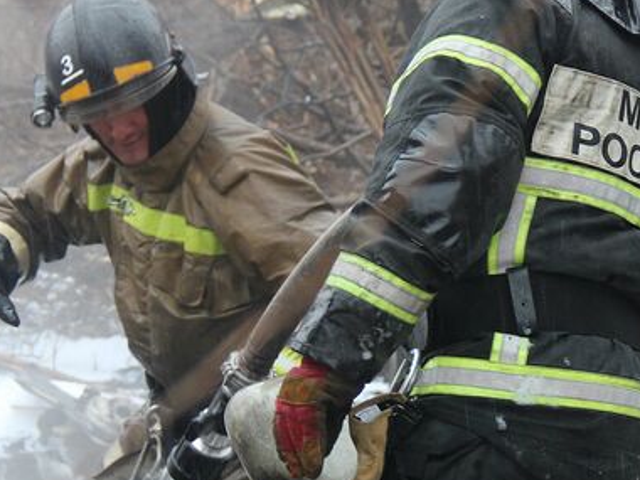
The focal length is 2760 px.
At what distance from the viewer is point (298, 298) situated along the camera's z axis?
555cm

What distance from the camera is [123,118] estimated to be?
6791 mm

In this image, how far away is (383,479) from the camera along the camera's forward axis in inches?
180

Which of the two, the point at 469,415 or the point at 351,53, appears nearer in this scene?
the point at 469,415

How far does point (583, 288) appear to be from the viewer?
4442 millimetres

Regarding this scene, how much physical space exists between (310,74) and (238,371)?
9.00 meters

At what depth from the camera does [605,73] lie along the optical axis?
14.6 feet

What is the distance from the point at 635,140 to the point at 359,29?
9.75m

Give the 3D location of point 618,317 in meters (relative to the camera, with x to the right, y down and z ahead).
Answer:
(0.49, 0.13, 4.53)

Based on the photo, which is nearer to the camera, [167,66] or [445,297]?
[445,297]

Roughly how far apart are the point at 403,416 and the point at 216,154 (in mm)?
2324

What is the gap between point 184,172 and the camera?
22.4 ft

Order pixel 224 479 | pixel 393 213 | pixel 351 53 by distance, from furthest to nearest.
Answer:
pixel 351 53
pixel 224 479
pixel 393 213

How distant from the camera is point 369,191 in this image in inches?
168

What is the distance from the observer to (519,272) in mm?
4411

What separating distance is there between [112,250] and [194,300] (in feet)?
1.74

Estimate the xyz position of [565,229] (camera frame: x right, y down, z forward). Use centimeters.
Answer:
(39, -2, 438)

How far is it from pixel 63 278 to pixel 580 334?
35.5 feet

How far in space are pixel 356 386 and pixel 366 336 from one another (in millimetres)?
125

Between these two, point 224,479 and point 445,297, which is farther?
point 224,479

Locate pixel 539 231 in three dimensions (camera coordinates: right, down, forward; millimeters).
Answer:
(348, -13, 4392)

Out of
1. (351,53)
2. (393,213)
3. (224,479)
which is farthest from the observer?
(351,53)

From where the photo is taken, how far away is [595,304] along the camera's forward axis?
4467 mm
